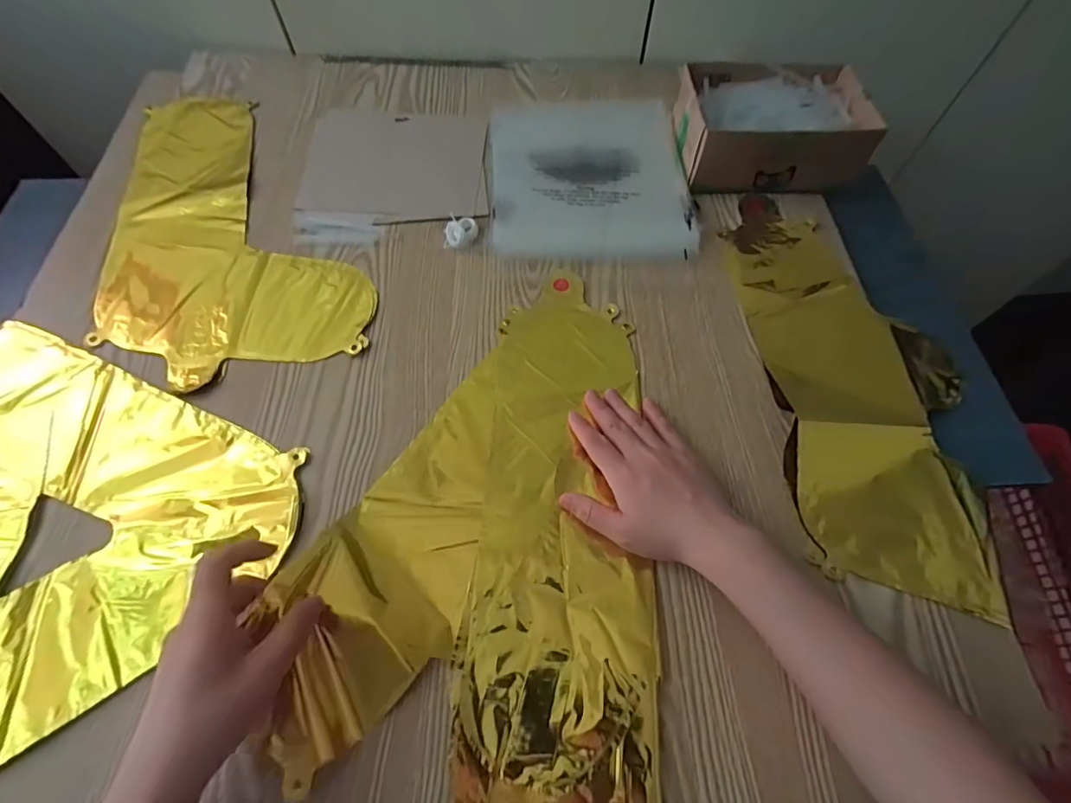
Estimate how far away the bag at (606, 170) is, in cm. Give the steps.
Opposite edges: (489, 201), (693, 201)
Actual size ≈ 22.5 cm
Apparent size = 693 − 489 = 204 px
Focal length ≈ 490 px
Depth = focal length × actual size / apparent size = 490 × 22.5 / 204 = 54.0 cm
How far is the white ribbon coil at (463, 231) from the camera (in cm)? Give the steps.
Opposite edges: (444, 233), (478, 233)
Actual size ≈ 3.5 cm
Apparent size = 478 − 444 = 34 px
Depth = focal length × actual size / apparent size = 490 × 3.5 / 34 = 50.4 cm
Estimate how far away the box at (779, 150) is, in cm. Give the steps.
Opposite edges: (673, 127), (887, 127)
Actual size ≈ 23.3 cm
Apparent size = 887 − 673 = 214 px
Depth = focal length × actual size / apparent size = 490 × 23.3 / 214 = 53.4 cm
